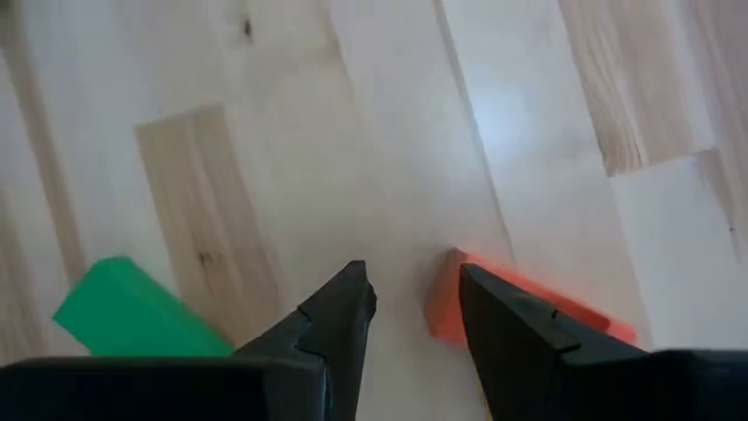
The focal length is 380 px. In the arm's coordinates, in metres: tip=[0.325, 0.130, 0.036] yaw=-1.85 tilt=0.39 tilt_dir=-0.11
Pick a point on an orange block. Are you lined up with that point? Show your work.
Orange block: at (442, 311)
Where the gripper would land: (413, 263)
Offset right in the picture ≈ 0.011 m
Offset up in the picture ≈ -0.018 m
Picture right, in the arm's axes = (cos(yaw), sin(yaw)) = (cos(-1.85), sin(-1.85)) = (-0.276, -0.961)
Picture up, in the arm's axes = (-sin(yaw), cos(yaw)) = (0.961, -0.276)
Move = offset right × picture right + offset up × picture up = 0.011 × (-0.276, -0.961) + (-0.018) × (0.961, -0.276) = (-0.020, -0.006) m
Goal = tip + move = (0.325, 0.130) + (-0.020, -0.006) = (0.305, 0.124) m
Length of the move = √((-0.020)² + (-0.006)²) = 0.021 m
Lined up (within 0.02 m)? 0.021 ≥ 0.02, so no
